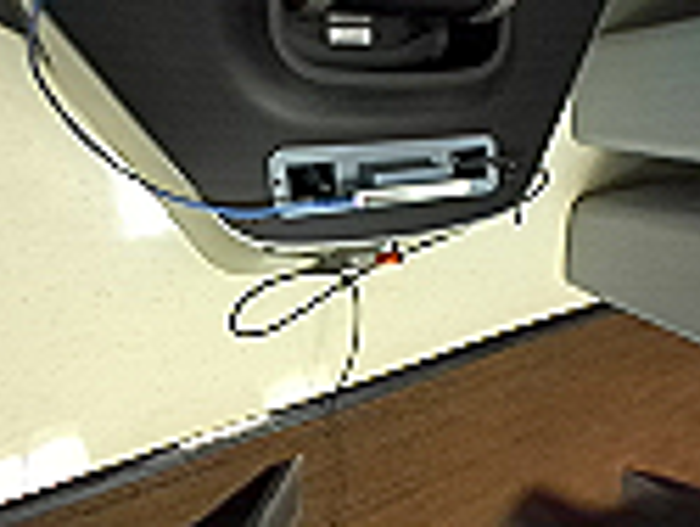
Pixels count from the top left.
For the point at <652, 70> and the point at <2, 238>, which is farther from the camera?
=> The more distant is the point at <652, 70>.
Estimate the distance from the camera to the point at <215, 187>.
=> I'd estimate 382 millimetres.
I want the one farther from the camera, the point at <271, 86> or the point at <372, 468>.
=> My answer is the point at <372, 468>.
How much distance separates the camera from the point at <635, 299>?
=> About 910 millimetres from the camera.
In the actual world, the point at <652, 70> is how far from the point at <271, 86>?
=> About 700 millimetres, straight-line.
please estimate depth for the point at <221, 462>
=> Looks like 842 millimetres.
